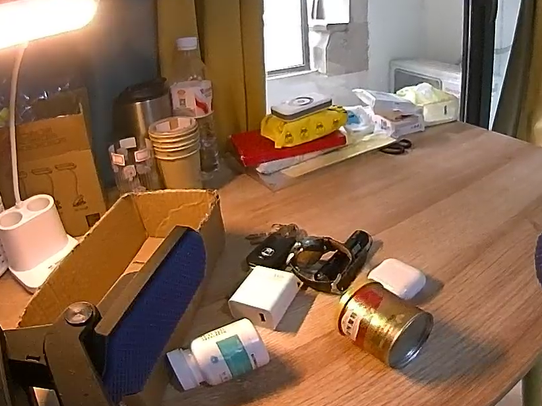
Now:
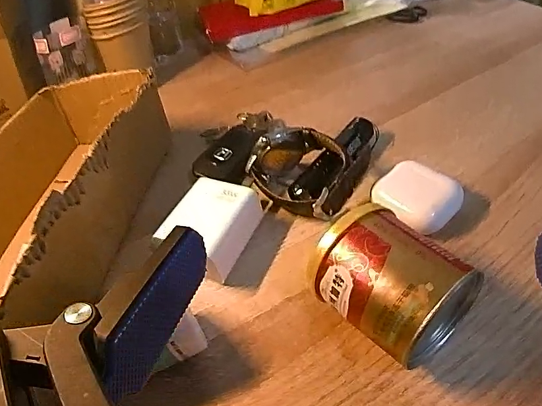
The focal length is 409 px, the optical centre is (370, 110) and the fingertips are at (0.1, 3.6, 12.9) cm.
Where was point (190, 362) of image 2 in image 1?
[254, 373]
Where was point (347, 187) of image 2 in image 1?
[352, 274]
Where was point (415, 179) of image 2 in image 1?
[394, 270]
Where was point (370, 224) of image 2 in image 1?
[370, 287]
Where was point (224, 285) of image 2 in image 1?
[275, 330]
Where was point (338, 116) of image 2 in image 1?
[344, 230]
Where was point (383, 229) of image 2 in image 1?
[377, 289]
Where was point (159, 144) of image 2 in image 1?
[217, 243]
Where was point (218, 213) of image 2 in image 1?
[272, 288]
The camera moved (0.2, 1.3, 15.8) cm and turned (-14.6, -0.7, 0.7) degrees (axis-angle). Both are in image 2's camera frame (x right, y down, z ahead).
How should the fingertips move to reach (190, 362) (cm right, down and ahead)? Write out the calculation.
In image 1: (254, 373)
Lens distortion: too large to triangulate
Estimated depth ≈ 16.2 cm
Right of the camera ≈ -9.0 cm
Down from the camera ≈ 12.7 cm
From the fingertips = (right, down, depth) − fingertips = (-9.0, 12.7, 16.2) − (0.1, 3.6, 12.9) = (-9.1, 9.1, 3.3) cm
Between the fingers? no
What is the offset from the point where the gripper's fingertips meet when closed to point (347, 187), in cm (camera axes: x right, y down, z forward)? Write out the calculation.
In image 1: (352, 274)
Lens distortion: too large to triangulate
Estimated depth ≈ 24.7 cm
Right of the camera = (x − centre x) × depth / focal length = (347 − 370) × 24.7 / 409 = -1.4 cm
Down from the camera = (y − centre y) × depth / focal length = (187 − 110) × 24.7 / 409 = 4.7 cm
From the fingertips = (right, down, depth) − fingertips = (-1.4, 4.7, 24.7) − (0.1, 3.6, 12.9) = (-1.5, 1.1, 11.8) cm
Between the fingers? no
